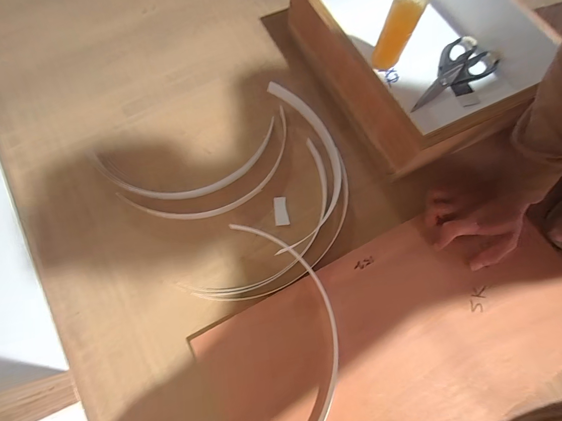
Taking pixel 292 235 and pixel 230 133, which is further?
pixel 230 133

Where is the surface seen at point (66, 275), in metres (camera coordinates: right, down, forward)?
(-0.320, 0.097, 0.431)

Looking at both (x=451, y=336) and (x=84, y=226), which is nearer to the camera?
(x=451, y=336)

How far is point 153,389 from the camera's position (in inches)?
15.04

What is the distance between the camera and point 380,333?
1.320 ft

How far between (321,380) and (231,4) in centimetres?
74.3

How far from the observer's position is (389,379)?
1.272ft

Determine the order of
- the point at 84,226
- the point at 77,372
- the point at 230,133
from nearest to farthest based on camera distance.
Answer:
the point at 77,372 < the point at 84,226 < the point at 230,133

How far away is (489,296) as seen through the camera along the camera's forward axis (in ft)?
1.41

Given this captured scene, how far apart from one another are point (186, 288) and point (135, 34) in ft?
1.74

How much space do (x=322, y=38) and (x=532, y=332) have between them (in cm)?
56.0

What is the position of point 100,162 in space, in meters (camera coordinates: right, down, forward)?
(-0.305, -0.082, 0.486)

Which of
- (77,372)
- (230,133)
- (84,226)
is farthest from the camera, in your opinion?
(230,133)

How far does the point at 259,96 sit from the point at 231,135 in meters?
0.10

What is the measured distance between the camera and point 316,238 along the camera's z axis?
44.3 cm

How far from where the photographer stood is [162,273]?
0.44 metres

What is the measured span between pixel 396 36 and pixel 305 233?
382mm

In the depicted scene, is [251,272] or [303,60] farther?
[303,60]

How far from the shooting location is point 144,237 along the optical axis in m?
0.45

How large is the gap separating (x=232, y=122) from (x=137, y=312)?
0.35 m

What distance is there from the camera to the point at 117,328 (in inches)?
16.09

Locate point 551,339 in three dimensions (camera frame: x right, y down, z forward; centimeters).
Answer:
(38.3, 18.2, 40.8)

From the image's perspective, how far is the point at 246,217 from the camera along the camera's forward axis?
470mm
